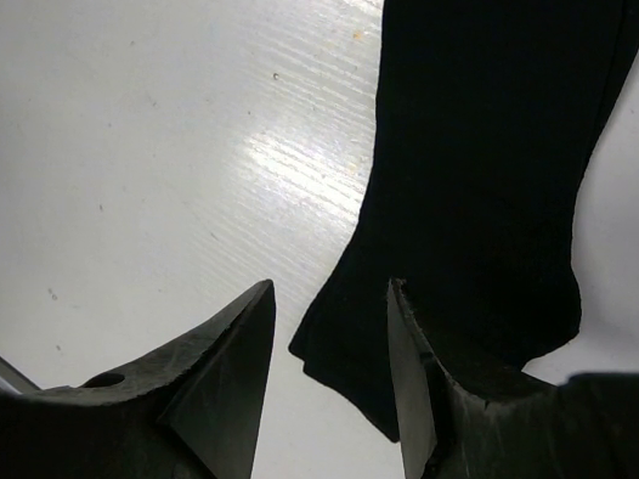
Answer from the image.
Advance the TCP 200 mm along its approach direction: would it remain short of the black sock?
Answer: nope
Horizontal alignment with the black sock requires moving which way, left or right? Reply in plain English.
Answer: Should be right.
